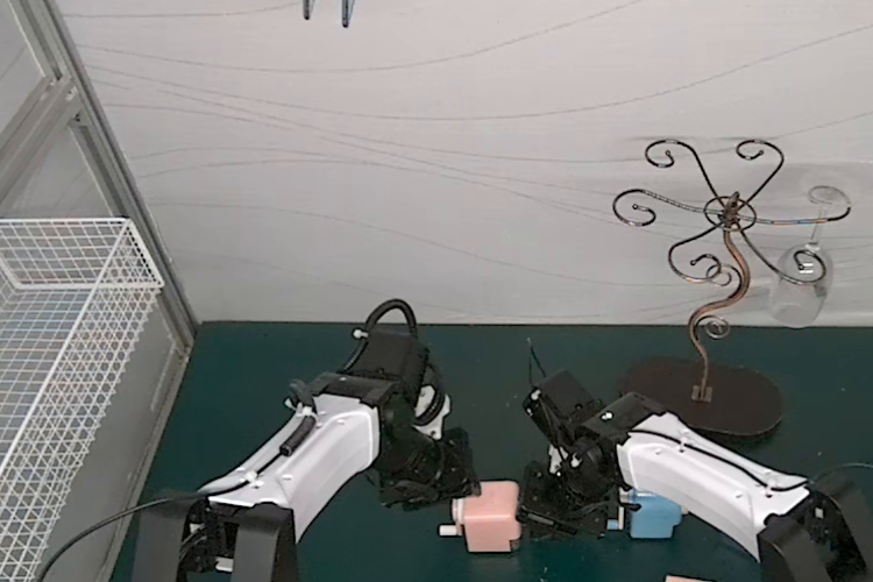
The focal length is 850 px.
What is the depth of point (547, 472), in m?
0.949
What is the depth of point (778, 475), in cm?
67.9
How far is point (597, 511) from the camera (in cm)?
95.1
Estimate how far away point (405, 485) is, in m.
0.851
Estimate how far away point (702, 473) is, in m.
0.708
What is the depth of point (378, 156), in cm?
105.6
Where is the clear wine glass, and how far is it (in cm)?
(795, 298), 102.8 cm
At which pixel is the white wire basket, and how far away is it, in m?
(15, 348), 0.779 m
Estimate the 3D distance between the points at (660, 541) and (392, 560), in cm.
32.9
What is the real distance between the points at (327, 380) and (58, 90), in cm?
50.8
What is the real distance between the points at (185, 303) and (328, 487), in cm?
72.2
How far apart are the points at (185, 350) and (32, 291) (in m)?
0.423
